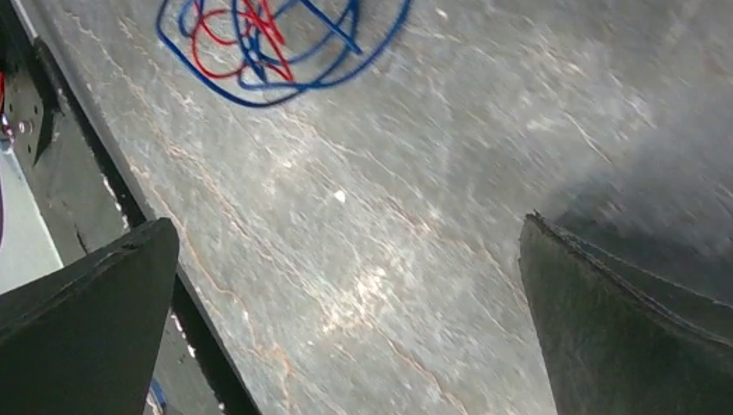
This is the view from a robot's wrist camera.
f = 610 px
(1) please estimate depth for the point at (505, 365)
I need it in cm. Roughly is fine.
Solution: 18 cm
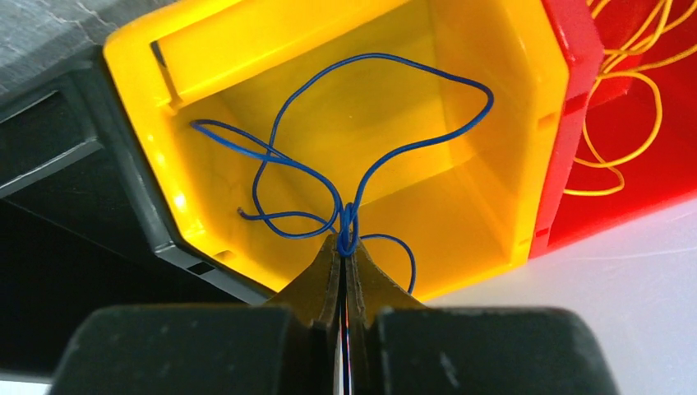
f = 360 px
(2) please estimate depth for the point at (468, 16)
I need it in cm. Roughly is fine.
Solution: 12 cm
